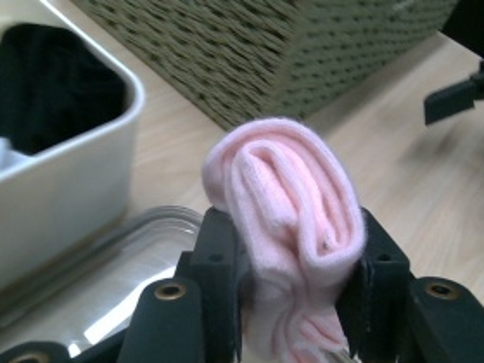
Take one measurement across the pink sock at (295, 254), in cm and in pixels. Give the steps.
True size ≈ 2.5 cm
Endpoints: (253, 266), (363, 237)
Apparent size = √((363 - 253)² + (266 - 237)²) = 114 px
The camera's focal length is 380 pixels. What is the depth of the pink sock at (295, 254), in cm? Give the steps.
Distance from the camera = focal length · true size / apparent size = 380 · 2.5 / 114 = 8.3 cm
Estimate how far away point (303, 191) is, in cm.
8.4
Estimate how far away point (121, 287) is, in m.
0.188
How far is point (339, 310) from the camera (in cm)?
8.8
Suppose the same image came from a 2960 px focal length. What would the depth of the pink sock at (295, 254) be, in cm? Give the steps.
Distance from the camera = focal length · true size / apparent size = 2960 · 2.5 / 114 = 64.9 cm
